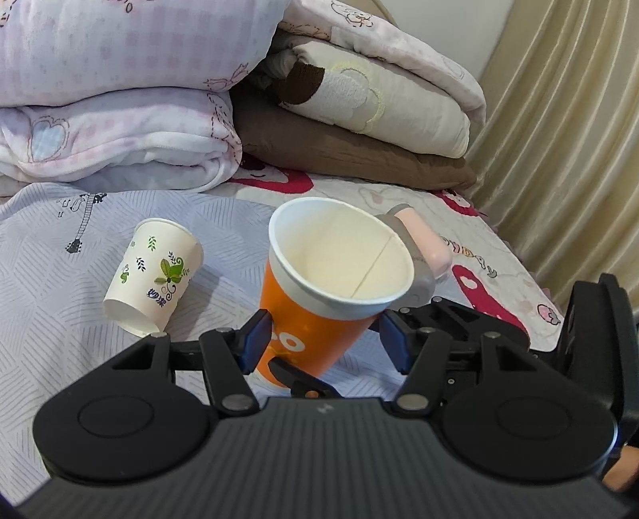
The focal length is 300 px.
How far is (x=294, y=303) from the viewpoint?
0.135 meters

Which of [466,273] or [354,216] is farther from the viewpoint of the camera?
[466,273]

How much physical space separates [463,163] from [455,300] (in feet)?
1.598

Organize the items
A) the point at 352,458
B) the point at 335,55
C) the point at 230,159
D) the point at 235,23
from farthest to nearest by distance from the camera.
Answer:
the point at 335,55 > the point at 230,159 > the point at 235,23 > the point at 352,458

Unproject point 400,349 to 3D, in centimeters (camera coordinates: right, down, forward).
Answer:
(3.2, 4.2, 11.4)

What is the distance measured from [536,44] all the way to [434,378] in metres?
1.375

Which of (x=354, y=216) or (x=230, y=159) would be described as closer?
(x=354, y=216)

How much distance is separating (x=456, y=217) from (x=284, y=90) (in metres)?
0.504

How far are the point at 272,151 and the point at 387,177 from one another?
10.80 inches

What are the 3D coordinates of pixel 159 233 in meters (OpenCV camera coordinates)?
(-0.128, -0.010, 0.209)

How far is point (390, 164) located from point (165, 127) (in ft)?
1.519

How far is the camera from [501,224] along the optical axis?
41.19 inches

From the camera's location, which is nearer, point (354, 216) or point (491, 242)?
point (354, 216)

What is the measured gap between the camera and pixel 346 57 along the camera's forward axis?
0.442 metres

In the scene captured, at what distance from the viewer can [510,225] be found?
3.262ft

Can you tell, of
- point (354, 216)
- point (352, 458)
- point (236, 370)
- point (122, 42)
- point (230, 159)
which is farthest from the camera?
point (230, 159)

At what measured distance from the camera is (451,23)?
85.7 cm

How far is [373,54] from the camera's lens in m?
0.466

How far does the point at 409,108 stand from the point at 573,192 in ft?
2.228

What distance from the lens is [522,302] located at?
1.726 feet

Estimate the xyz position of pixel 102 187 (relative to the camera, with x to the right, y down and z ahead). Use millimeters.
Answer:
(-278, -75, 296)

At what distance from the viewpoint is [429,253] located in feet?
1.235

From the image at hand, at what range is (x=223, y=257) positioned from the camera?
0.299 meters
